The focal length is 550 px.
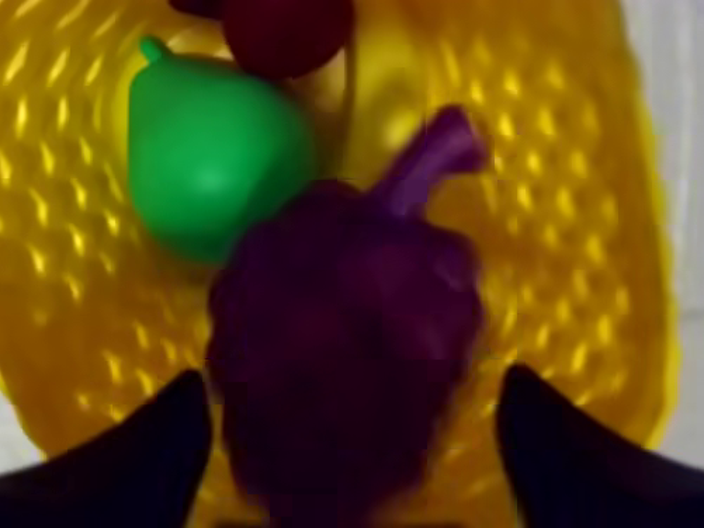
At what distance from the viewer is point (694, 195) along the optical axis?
23.5cm

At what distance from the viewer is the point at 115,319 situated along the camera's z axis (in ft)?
0.534

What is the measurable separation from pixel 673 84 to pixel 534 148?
11.6 cm

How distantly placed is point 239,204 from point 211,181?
1.1 cm

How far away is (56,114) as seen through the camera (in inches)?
5.83

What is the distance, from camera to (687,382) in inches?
10.34

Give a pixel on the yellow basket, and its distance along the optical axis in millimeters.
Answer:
[564, 211], 172 millimeters

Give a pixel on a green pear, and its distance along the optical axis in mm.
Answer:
[212,156], 158 mm

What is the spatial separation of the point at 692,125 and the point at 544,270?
128mm

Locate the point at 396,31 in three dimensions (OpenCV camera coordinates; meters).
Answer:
(0.015, -0.083, 0.182)

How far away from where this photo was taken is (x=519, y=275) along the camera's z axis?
192 mm

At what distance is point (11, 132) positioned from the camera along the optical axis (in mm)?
132

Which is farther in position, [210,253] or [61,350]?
[210,253]

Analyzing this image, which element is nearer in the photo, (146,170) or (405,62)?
(146,170)

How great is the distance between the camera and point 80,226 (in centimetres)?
15.8

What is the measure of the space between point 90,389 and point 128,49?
111 mm

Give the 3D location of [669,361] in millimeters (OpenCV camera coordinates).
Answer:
(95, 30, 143)

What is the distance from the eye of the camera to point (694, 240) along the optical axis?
24.1cm

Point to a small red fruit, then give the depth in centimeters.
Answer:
[287, 30], 16.2 centimeters

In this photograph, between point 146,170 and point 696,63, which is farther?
point 696,63
